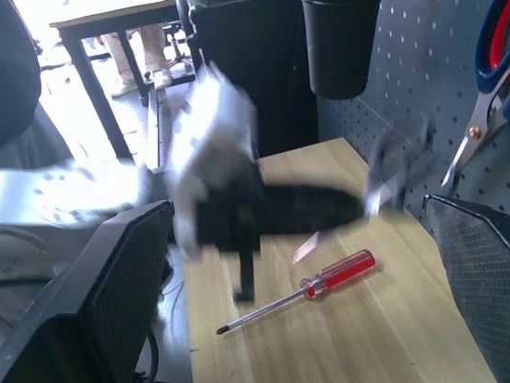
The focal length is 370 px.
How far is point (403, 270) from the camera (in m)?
0.406
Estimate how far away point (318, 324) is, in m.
0.369
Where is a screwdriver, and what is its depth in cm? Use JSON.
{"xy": [336, 274], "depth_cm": 38.9}
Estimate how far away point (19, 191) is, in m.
0.215
